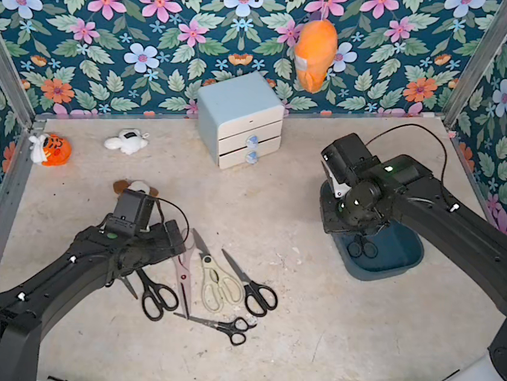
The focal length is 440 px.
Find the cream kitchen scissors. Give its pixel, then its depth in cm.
(218, 284), 91.6 cm
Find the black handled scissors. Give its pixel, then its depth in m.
(260, 299), 0.901 m
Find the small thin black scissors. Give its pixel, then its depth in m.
(236, 329), 0.860 m
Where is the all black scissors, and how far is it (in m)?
(157, 297), 0.902 m
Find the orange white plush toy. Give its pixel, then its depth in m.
(49, 150), 1.082 m
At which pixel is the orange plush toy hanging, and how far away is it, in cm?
(317, 48), 98.3 cm
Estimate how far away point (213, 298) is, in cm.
90.3
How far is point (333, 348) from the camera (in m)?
0.85
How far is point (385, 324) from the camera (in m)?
0.88
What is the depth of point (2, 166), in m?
1.16
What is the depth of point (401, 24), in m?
1.06
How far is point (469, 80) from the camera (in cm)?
114.8
